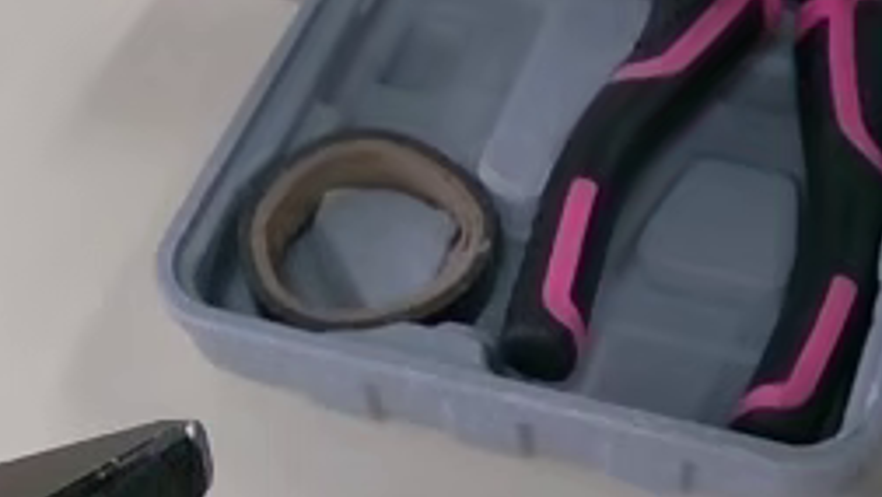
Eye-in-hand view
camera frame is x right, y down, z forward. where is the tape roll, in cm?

[-2.8, -3.5, 24.3]

